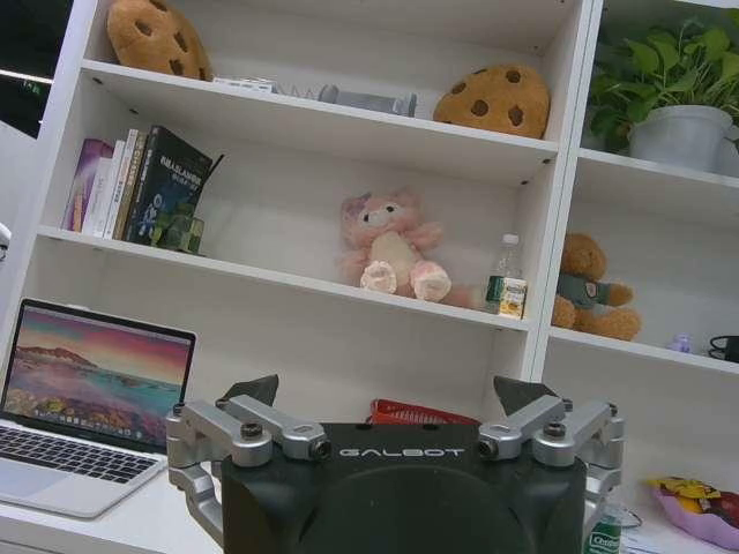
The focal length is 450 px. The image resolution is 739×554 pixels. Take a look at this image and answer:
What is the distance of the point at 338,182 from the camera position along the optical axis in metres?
1.107

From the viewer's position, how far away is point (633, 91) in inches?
35.05

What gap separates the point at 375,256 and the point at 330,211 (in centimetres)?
19.5

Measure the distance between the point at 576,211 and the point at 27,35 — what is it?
24.607 ft

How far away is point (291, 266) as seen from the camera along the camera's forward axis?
1.091 meters

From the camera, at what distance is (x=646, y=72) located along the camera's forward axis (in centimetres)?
87.3

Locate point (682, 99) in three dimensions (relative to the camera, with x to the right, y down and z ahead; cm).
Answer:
(61.9, -35.2, 87.0)

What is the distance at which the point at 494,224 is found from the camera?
42.90 inches

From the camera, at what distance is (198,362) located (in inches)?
42.41

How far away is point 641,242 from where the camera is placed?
3.527 feet

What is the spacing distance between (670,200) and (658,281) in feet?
0.672

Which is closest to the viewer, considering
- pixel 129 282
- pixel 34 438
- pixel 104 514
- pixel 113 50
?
pixel 104 514

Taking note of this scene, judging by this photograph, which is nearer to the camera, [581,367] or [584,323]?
[584,323]

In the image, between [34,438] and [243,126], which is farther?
[243,126]

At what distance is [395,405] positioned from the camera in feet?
3.426

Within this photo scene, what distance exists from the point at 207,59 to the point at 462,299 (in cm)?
82.9

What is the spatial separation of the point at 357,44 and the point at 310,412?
35.85 inches

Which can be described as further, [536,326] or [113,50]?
[113,50]

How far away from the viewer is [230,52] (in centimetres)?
113.2

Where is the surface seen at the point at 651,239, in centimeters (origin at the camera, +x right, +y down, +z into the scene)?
(68.9, -9.8, 107.5)

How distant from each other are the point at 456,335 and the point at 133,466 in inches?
27.78

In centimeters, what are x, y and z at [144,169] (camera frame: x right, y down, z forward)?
(-45.7, -23.2, 93.4)

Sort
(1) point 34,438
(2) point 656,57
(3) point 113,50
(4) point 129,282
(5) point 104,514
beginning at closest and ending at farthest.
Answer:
1. (5) point 104,514
2. (1) point 34,438
3. (2) point 656,57
4. (3) point 113,50
5. (4) point 129,282
